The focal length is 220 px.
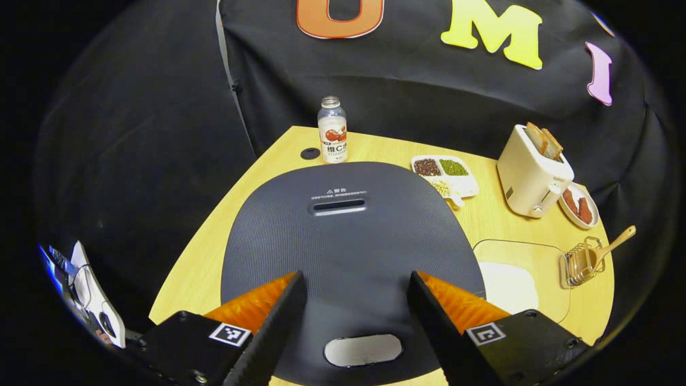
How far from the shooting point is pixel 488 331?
58 mm

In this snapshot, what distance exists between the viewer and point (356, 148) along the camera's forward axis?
573mm

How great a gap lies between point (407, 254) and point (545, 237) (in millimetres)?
425

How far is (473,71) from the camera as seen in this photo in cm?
44.3

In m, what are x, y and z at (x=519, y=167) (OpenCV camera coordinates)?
(0.362, -0.059, 0.338)

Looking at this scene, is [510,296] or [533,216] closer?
[510,296]

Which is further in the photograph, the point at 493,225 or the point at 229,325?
the point at 493,225

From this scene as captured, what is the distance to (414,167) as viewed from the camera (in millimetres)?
485

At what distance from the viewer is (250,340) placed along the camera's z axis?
69mm

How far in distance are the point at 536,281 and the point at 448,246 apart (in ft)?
1.008

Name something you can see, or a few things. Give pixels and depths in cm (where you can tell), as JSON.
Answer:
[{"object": "wooden spoon", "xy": [613, 244]}, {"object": "rice cooker", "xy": [344, 244], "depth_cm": 17.3}, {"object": "wire chopstick holder", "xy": [579, 265]}, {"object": "small bottle", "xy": [332, 139], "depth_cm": 44.1}, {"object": "white toaster", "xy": [531, 173], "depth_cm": 29.7}, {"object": "small plate", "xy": [579, 207]}]

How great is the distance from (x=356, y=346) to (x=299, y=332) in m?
0.042

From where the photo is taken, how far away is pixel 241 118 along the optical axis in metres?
0.801

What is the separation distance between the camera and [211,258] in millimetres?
361

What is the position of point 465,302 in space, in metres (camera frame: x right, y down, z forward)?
(0.068, 0.072, 0.095)

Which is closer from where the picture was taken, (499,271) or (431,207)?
(431,207)

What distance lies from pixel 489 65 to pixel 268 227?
0.692 m

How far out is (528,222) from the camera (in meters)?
0.349
